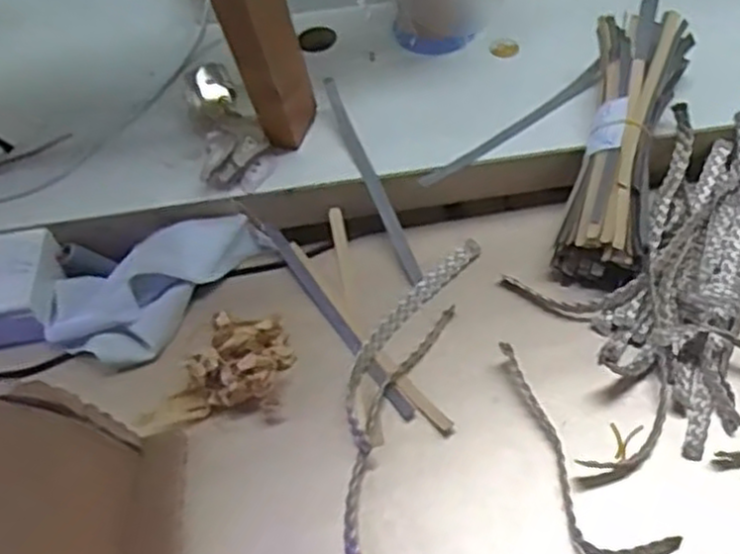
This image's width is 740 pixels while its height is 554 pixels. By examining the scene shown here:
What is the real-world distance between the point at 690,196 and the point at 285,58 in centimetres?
30.4

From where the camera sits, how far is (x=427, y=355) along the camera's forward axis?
49.4 cm

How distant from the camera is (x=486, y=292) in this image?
51.7 centimetres

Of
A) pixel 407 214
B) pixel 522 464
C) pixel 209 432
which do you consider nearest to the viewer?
pixel 522 464

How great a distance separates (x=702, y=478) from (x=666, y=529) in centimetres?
4.3

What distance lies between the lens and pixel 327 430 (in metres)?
0.469

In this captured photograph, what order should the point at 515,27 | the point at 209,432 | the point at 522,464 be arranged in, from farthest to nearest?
1. the point at 515,27
2. the point at 209,432
3. the point at 522,464

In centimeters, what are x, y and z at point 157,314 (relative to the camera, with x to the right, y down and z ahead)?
(-13.7, 2.5, 54.0)

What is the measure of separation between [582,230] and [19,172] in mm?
410

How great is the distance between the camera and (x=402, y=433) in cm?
46.5

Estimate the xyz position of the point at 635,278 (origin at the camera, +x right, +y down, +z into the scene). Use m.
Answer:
(0.177, 0.001, 0.477)

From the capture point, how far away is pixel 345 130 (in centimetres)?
57.6

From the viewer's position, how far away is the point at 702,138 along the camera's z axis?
0.535 metres

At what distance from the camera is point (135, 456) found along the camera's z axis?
471 millimetres

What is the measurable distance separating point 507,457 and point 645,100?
263 millimetres

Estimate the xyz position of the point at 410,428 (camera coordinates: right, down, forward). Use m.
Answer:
(0.027, 0.094, 0.467)

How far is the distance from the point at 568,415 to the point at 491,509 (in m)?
0.074

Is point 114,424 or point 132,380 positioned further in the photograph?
point 132,380

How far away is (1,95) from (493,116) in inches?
14.67

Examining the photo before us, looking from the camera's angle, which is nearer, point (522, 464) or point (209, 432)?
point (522, 464)

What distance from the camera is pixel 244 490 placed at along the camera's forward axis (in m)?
0.466

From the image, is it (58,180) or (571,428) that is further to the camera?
(58,180)

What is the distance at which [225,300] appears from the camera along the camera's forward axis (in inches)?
21.47
